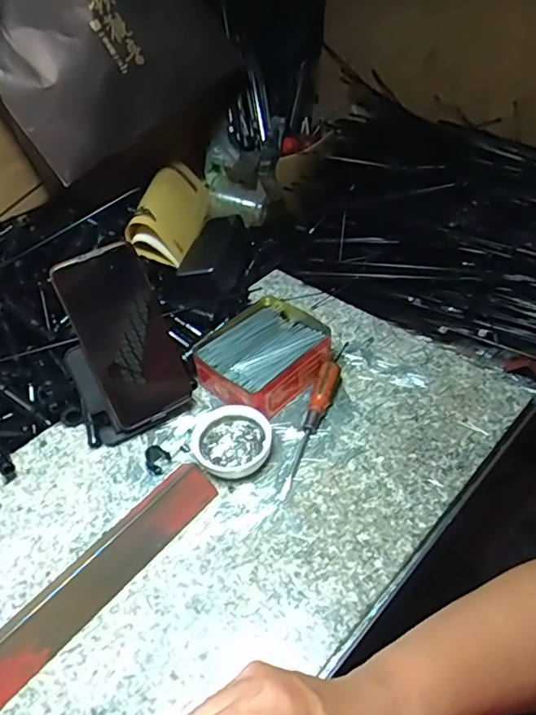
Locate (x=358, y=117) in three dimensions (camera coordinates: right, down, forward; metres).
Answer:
(0.145, -0.385, 0.882)

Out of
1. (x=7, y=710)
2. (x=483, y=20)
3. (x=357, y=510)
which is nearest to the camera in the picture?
(x=7, y=710)

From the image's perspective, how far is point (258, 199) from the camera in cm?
79.8

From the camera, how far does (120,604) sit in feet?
1.428

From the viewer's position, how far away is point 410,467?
50.4cm

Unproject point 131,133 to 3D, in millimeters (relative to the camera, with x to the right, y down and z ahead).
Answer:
(-165, -271, 666)

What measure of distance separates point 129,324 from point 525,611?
0.805 metres

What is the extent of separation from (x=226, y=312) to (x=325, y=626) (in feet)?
1.142

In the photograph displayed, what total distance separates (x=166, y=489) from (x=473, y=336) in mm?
376

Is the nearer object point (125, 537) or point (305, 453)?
point (125, 537)

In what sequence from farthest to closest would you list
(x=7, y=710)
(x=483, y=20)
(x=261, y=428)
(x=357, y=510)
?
(x=483, y=20), (x=261, y=428), (x=357, y=510), (x=7, y=710)

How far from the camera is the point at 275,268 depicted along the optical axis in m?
0.741

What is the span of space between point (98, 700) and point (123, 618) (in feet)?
0.183

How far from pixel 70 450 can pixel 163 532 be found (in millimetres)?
148

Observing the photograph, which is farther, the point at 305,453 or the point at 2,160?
the point at 2,160

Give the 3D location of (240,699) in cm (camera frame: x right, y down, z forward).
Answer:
(-1.3, 16.2, 26.0)

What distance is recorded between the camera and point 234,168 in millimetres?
804

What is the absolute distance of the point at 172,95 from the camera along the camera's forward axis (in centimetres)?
69.8

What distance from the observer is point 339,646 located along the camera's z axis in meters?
0.402

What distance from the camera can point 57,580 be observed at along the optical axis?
1.491 ft

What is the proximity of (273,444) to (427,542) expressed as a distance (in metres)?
0.162

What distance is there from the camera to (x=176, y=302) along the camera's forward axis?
62.6 cm

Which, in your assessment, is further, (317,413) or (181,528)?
(317,413)
